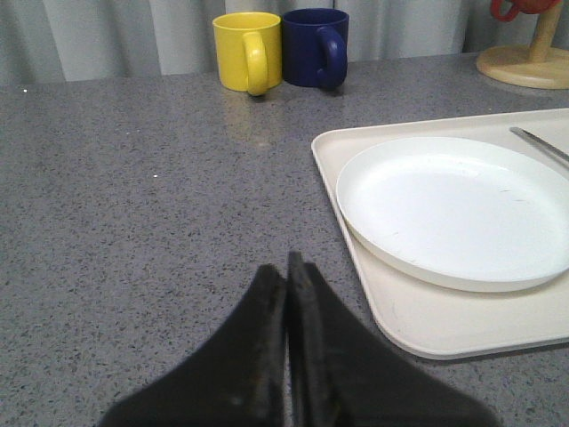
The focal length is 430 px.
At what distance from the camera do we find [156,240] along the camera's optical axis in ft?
1.11

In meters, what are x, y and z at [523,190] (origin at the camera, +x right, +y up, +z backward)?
(0.199, 0.002, -0.368)

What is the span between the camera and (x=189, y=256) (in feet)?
1.05

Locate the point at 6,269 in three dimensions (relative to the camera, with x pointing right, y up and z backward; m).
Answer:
(-0.202, -0.055, -0.319)

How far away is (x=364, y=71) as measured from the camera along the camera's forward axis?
2.055ft

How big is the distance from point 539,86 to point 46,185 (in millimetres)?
570

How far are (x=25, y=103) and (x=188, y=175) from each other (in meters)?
0.31

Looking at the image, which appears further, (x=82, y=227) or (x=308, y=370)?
(x=82, y=227)

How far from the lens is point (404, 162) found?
1.346 feet

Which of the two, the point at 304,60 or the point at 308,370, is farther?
the point at 304,60

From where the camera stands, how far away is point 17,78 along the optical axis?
2.116 ft

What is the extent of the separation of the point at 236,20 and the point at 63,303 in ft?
1.43

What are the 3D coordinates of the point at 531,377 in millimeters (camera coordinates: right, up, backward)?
(132, -99, -236)

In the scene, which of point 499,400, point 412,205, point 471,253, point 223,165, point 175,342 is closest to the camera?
point 499,400

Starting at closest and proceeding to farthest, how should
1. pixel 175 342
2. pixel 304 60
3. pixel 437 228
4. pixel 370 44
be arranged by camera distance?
pixel 175 342
pixel 437 228
pixel 304 60
pixel 370 44

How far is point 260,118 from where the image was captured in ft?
1.68

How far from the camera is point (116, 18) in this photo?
61.5 centimetres

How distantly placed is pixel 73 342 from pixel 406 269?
0.704 ft

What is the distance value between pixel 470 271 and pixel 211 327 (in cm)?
17.6

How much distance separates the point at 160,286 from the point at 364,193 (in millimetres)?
183

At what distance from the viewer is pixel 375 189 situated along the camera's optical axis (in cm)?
37.9

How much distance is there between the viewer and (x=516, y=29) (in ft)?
2.18

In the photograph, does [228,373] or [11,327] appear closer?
[228,373]
